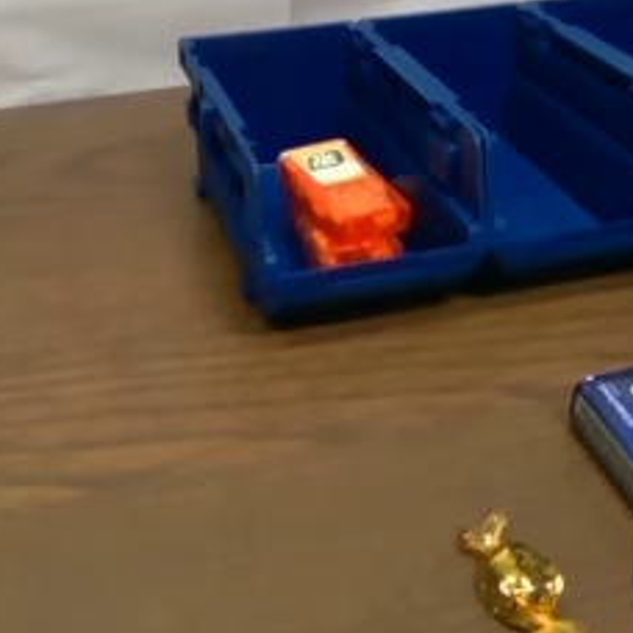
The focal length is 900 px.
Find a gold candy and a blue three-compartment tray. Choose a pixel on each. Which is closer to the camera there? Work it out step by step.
Gold candy: pixel (517, 573), depth ≈ 27.3 cm
Blue three-compartment tray: pixel (603, 126), depth ≈ 44.1 cm
Compare the depths: 27.3 < 44.1
Closer to the camera: gold candy
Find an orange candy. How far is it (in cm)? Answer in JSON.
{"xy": [351, 209], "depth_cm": 39.6}
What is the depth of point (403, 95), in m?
0.428
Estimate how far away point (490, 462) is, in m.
0.324
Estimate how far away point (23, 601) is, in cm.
28.5
